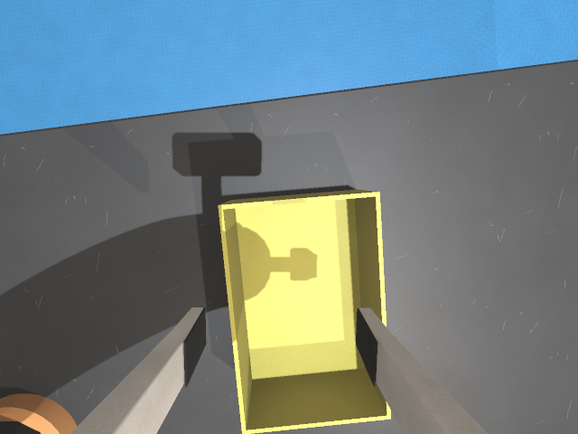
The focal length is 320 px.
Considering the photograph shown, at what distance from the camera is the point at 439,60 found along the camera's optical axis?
37.17 inches

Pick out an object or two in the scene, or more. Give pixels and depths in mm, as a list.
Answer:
- bin (302, 306): 274 mm

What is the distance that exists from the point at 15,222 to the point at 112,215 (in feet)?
0.251

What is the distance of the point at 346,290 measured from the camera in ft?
0.899

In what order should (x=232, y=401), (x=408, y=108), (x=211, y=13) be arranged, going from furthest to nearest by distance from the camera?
(x=211, y=13) → (x=232, y=401) → (x=408, y=108)

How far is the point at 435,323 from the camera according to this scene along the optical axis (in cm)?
28.3

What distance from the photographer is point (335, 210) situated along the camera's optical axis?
0.873ft

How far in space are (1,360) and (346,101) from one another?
0.358 m

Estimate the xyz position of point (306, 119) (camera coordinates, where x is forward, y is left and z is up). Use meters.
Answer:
(0.260, -0.014, 0.078)

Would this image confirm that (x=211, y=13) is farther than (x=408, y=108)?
Yes

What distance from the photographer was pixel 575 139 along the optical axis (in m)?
0.271

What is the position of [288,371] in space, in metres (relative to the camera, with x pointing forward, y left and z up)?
(0.280, 0.000, -0.133)

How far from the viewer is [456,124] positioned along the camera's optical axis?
26.6 centimetres

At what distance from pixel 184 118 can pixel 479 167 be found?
0.801 ft

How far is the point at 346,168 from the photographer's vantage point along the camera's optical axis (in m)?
0.266

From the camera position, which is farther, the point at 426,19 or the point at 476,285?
the point at 426,19

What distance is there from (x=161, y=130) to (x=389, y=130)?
0.602 feet

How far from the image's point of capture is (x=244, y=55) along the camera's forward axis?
0.922 meters
